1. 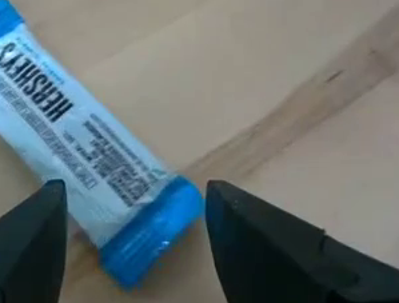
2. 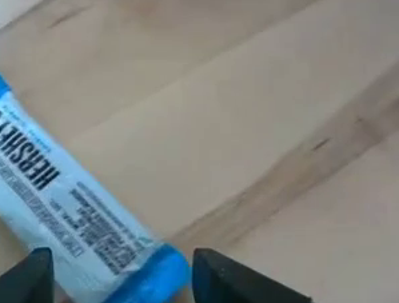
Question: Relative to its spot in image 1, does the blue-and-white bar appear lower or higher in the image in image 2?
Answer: lower

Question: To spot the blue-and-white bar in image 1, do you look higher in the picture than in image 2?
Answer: yes

